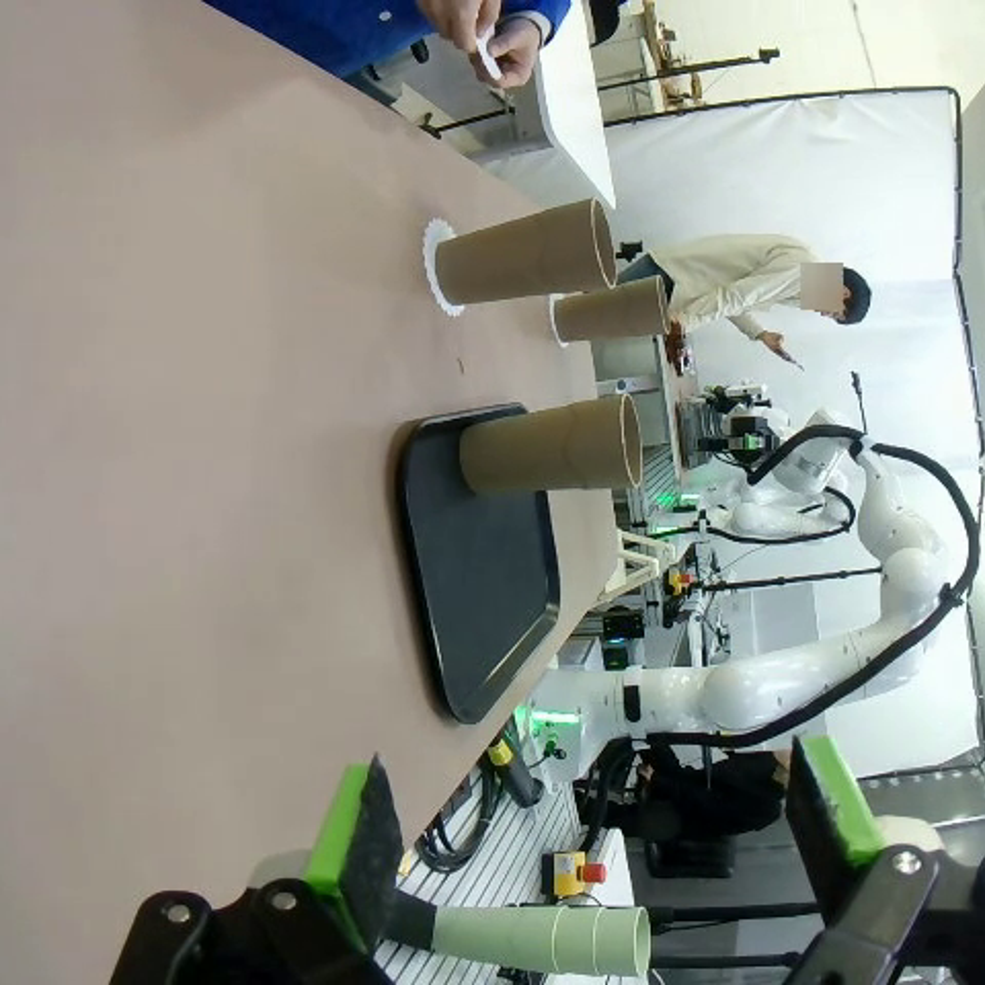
Q: Width of the tray cup greater than 20cm?
(A) Yes
(B) No
A: B
Q: What is the longest dimension of the tray cup?
(A) 16.7cm
(B) 24.4cm
(C) 11.4cm
(D) 7.7cm
A: A
Q: For this image, determine the depth of the tray cup.
(A) 64.5cm
(B) 131.6cm
(C) 268.4cm
(D) 547.5cm
A: A
